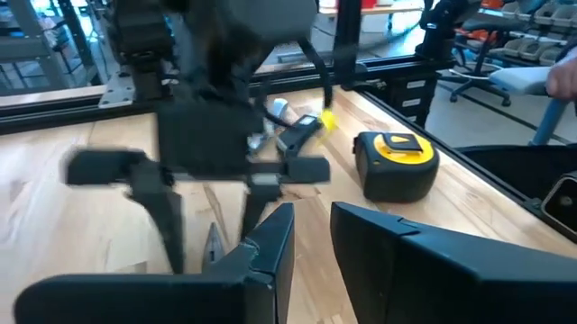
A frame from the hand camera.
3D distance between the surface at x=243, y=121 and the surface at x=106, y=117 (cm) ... 39
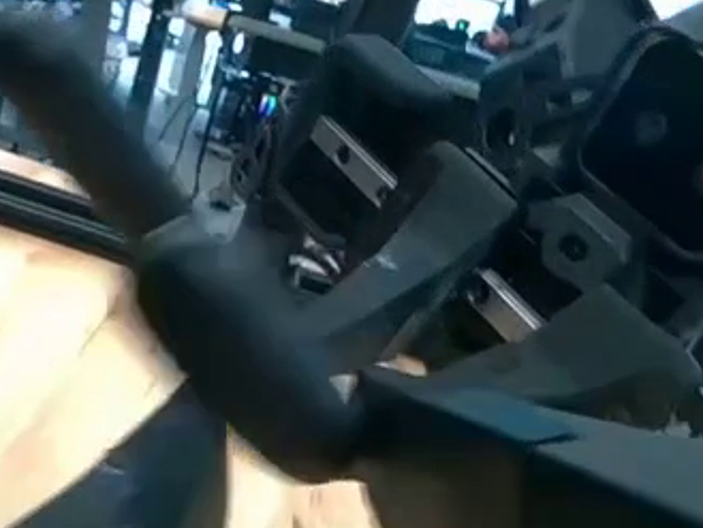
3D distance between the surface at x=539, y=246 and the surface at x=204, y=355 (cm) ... 12
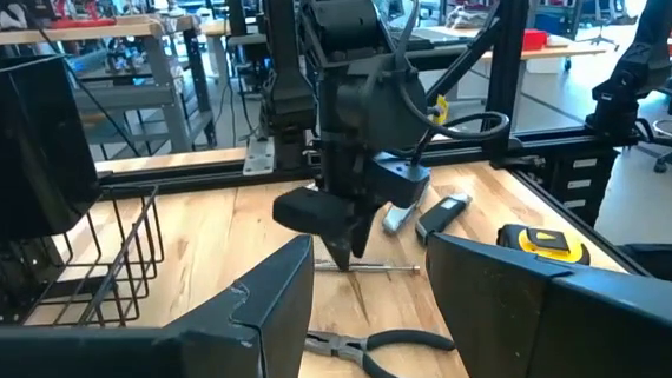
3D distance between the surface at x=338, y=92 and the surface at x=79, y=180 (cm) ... 24
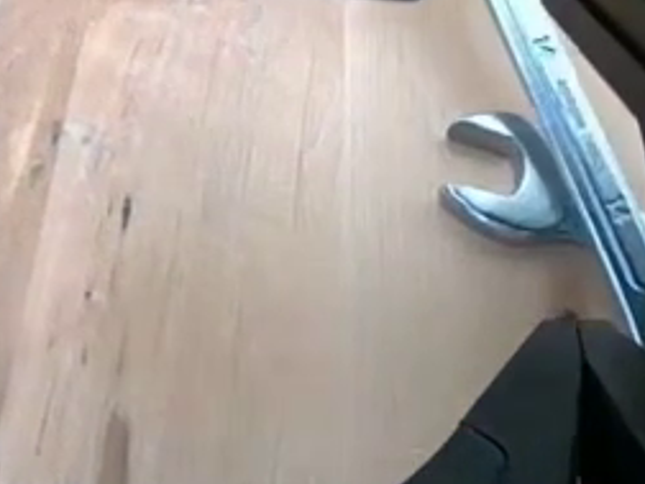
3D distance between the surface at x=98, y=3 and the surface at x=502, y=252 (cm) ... 8
